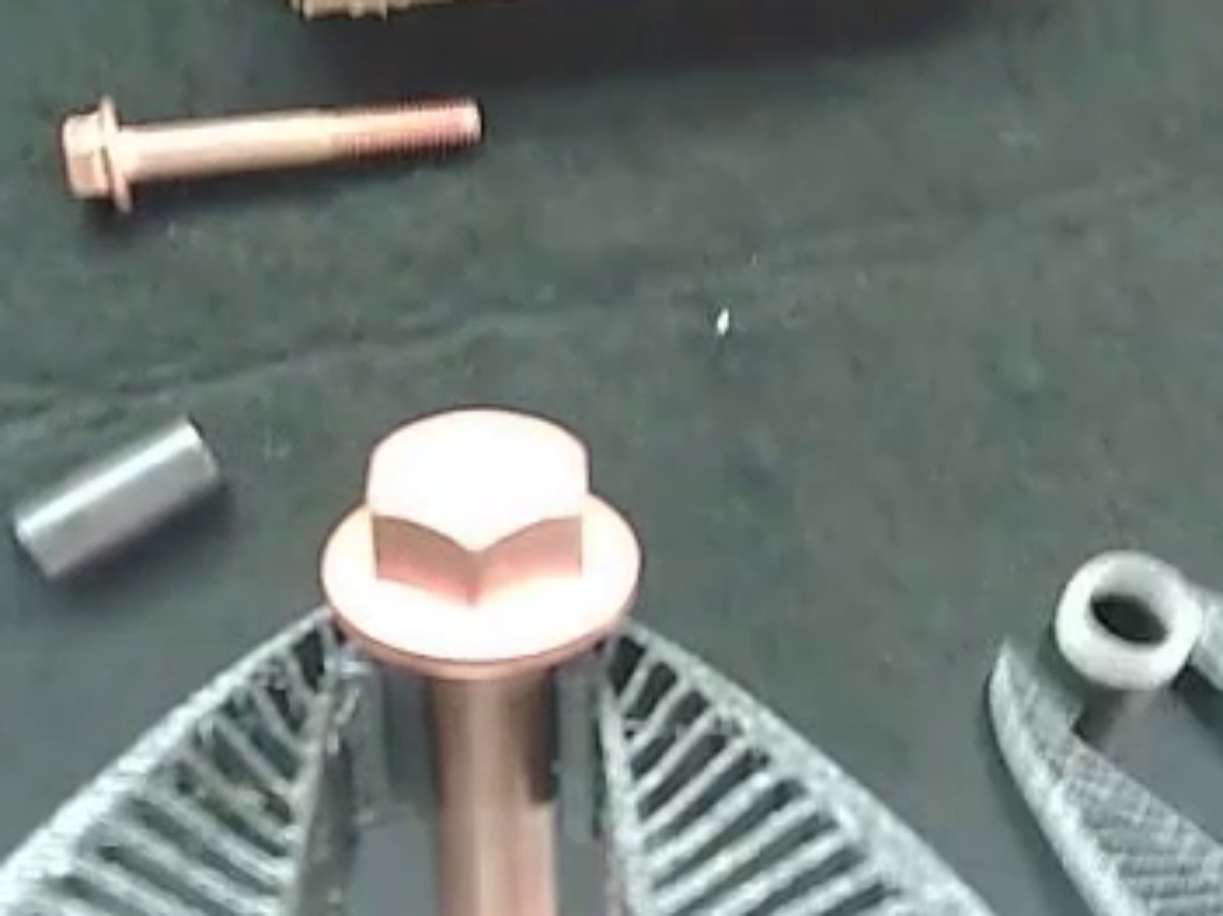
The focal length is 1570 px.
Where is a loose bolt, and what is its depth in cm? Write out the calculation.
Location: (270, 141)
Endpoints: (64, 154), (412, 154)
Size in pixels = 412 - 64 = 348 px
Actual size ≈ 6.3 cm
Distance from the camera = focal length · actual size / size in pixels = 1570 · 6.3 / 348 = 28.4 cm
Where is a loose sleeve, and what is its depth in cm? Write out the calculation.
Location: (116, 496)
Endpoints: (25, 553), (211, 450)
Size in pixels = √((211 - 25)² + (553 - 450)²) = 213 px
Actual size ≈ 3.5 cm
Distance from the camera = focal length · actual size / size in pixels = 1570 · 3.5 / 213 = 25.8 cm
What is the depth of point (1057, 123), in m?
0.33
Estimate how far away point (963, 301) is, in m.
0.32
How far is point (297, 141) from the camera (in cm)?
29.2
